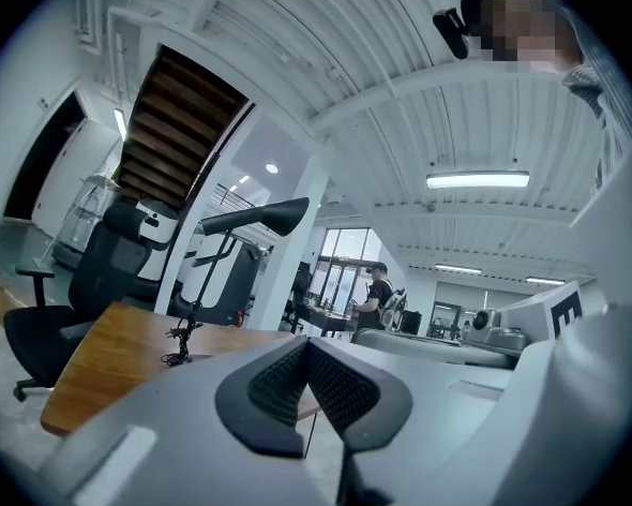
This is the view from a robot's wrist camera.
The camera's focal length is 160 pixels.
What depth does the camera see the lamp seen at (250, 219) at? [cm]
It's about 42 cm away.

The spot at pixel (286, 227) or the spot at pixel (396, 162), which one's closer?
The spot at pixel (286, 227), I think.

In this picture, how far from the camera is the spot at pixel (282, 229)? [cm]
The camera is 47 cm from the spot at pixel (282, 229).

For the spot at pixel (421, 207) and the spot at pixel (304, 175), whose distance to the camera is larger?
The farther one is the spot at pixel (421, 207).

